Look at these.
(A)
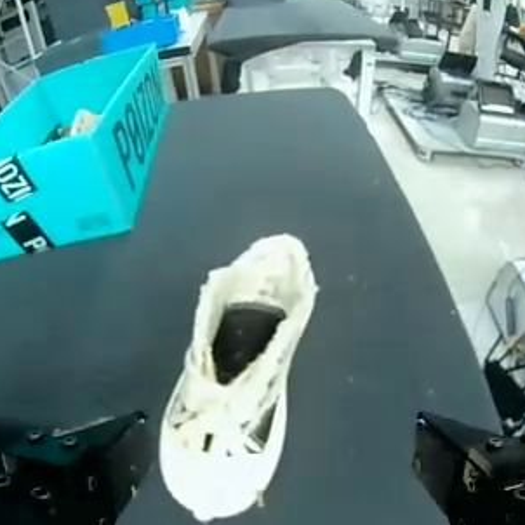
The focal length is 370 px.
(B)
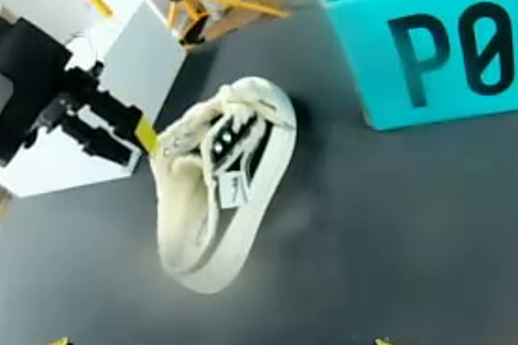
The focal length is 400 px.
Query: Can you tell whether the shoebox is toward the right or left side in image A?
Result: Left.
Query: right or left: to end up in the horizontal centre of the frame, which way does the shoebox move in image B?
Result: Left.
